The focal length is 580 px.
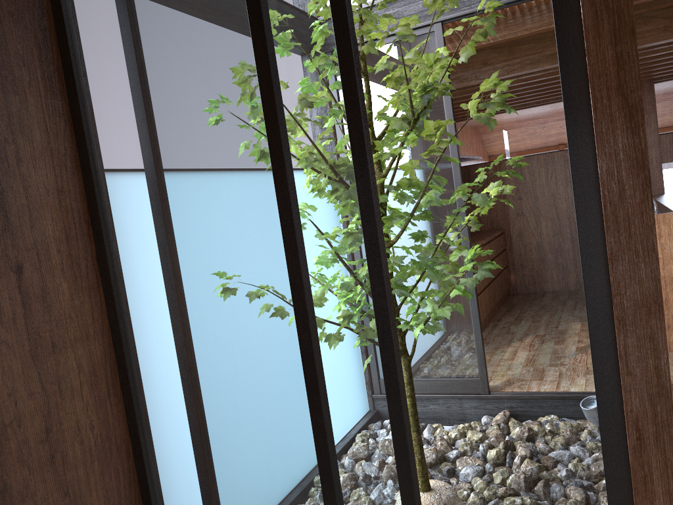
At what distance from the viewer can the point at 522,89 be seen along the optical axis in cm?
548

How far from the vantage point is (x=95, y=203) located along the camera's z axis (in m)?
1.92

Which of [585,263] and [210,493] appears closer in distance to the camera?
[585,263]

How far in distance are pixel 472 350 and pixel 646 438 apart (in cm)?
232

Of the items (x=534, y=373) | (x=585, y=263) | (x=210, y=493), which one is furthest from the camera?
(x=534, y=373)

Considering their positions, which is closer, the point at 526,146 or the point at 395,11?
the point at 395,11

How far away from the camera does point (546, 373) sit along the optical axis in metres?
3.87

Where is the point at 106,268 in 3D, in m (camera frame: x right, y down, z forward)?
(-0.80, 0.04, 1.94)

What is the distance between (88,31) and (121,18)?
0.14m

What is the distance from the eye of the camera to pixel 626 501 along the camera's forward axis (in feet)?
4.63

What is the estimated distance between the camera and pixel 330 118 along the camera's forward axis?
5.30ft

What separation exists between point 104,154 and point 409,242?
85.6 inches

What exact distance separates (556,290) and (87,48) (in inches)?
227

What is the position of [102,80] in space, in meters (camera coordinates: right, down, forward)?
(-0.78, -0.56, 1.86)

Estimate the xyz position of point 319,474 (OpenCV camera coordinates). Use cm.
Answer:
(-8, 65, 173)

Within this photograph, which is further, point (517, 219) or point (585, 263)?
point (517, 219)

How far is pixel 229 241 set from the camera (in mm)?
1751

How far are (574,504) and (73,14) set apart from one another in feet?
8.73

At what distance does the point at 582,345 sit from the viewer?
4.37m

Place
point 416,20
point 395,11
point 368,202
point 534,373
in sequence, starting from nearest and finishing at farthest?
point 368,202
point 416,20
point 395,11
point 534,373

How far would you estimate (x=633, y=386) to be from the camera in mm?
1317

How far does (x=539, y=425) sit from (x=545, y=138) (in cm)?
406

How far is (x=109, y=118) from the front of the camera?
187 centimetres
